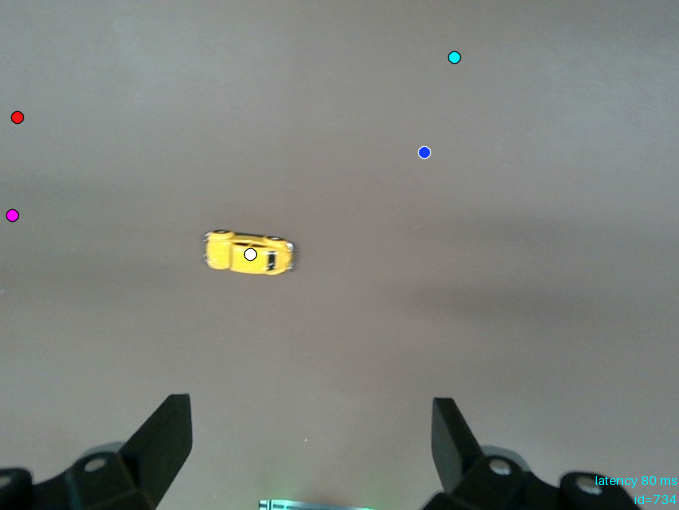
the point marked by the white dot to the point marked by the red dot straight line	322mm.
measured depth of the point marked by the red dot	487mm.
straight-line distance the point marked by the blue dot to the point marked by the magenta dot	529mm.
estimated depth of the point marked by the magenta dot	523mm.
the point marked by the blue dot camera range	489mm.
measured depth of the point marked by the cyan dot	457mm.
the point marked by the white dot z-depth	500mm.
